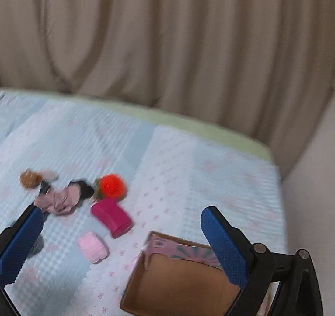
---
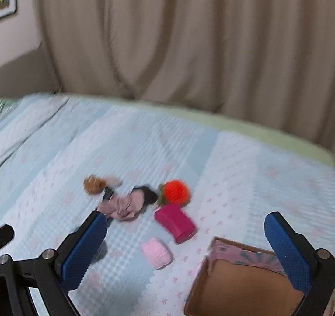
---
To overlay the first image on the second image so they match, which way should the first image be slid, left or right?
right
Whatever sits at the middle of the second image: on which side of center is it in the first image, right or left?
left
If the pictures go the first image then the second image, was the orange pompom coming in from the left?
yes
